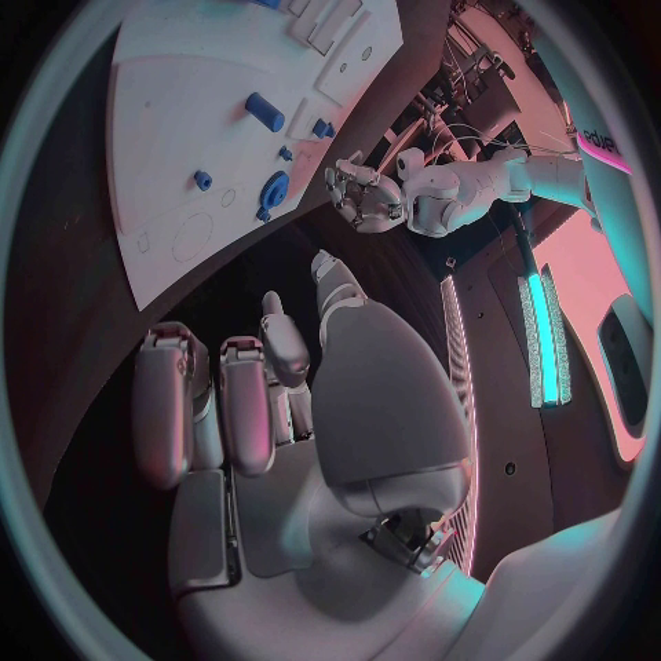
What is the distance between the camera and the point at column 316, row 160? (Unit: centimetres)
Approx. 33.1 centimeters.
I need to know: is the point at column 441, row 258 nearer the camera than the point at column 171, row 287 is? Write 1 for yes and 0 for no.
0
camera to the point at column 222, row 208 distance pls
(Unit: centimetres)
Approx. 20.5 centimeters.
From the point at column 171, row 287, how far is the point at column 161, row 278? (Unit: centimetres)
Approx. 4.7 centimeters.
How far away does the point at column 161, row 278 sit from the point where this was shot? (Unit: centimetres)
Approx. 17.6 centimeters.
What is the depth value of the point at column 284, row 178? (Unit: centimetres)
Approx. 26.7 centimeters.
